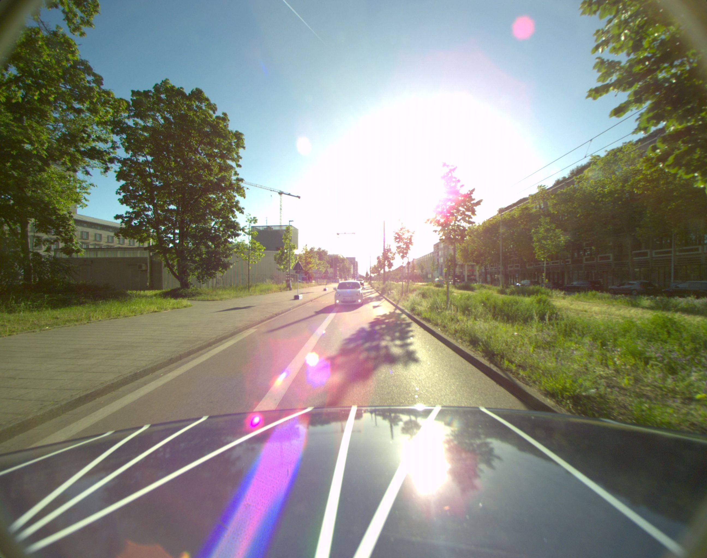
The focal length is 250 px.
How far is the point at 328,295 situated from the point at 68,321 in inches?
746

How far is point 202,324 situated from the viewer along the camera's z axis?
869 cm

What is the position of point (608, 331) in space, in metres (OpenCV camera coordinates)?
(5.92, 1.15, 5.79)

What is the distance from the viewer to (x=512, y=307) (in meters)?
8.46

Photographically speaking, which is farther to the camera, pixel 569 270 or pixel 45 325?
pixel 569 270

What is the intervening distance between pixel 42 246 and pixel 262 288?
16217 millimetres

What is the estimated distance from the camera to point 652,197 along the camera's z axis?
22273 millimetres

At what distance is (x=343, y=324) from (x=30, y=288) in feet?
57.7

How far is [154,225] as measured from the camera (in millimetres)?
21431

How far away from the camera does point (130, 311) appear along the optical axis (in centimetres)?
1003

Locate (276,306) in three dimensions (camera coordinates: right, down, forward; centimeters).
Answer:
(-467, 146, 1489)

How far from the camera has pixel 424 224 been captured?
9.71 meters

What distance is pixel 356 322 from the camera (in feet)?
31.5

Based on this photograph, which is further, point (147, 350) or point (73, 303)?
point (73, 303)

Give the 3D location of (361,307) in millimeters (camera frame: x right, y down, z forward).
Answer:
(377, 1478, 14118)

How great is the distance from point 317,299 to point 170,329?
1384cm

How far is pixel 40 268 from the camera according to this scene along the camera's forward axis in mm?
12760

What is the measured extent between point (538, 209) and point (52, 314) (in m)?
62.7

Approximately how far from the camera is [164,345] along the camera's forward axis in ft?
19.8

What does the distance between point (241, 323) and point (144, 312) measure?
197 inches

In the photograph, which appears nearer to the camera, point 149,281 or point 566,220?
point 149,281

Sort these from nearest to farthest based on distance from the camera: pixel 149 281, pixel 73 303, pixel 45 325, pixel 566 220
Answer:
pixel 45 325 → pixel 73 303 → pixel 149 281 → pixel 566 220

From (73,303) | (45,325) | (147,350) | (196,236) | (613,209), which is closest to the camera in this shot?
(147,350)
